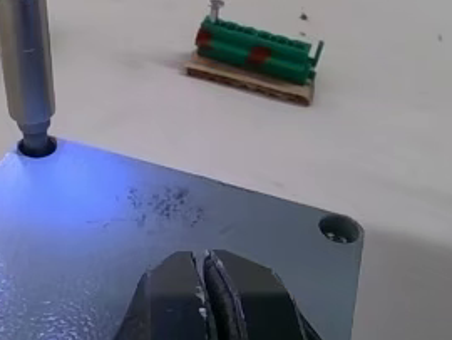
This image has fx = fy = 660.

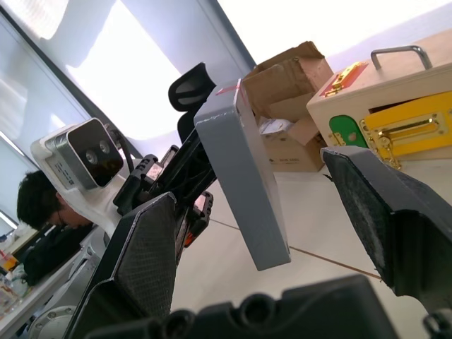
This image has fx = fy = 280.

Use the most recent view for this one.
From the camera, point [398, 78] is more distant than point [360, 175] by 0.288 m.
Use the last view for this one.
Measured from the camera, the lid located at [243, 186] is 0.104 m away.
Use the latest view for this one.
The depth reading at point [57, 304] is 0.214 m.
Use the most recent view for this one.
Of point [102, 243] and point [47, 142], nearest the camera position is point [47, 142].
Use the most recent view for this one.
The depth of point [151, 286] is 0.075 m.
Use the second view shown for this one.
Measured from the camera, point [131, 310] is 0.067 m away.
